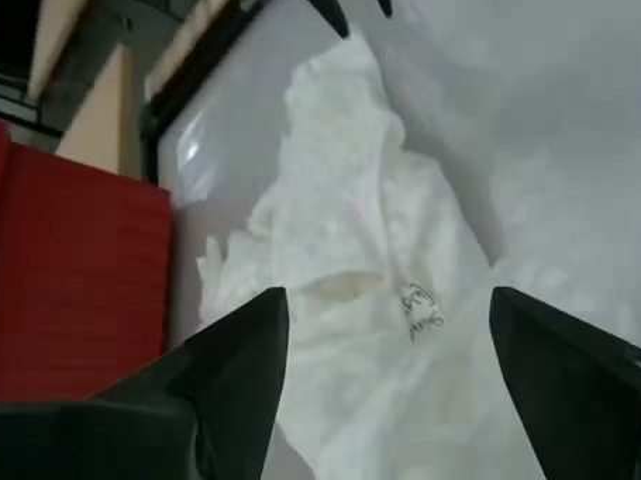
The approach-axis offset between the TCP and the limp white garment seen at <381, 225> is 18 cm.
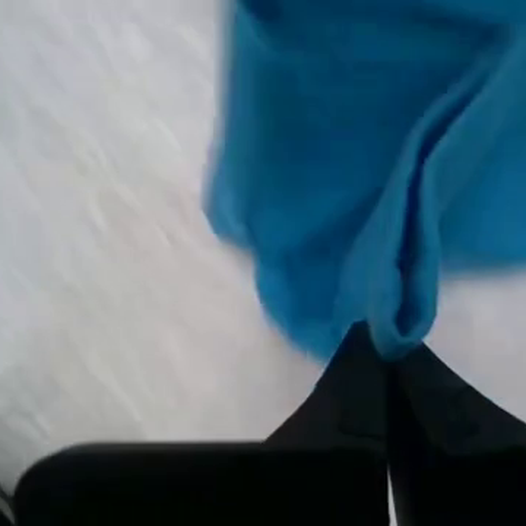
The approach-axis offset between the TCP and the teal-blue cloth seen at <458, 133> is 6 cm.
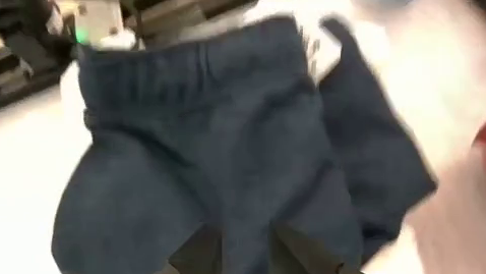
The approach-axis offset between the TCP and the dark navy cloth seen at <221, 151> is 11 cm.
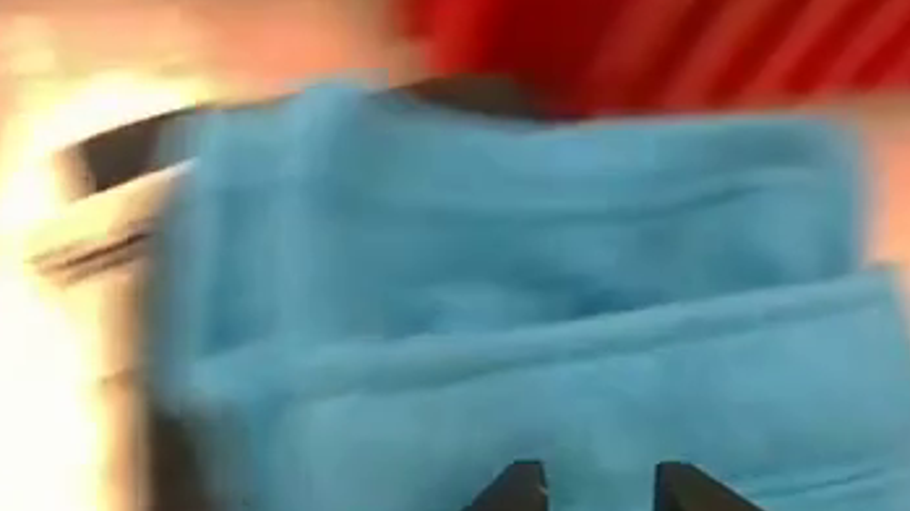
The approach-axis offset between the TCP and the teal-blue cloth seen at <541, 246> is 5 cm.
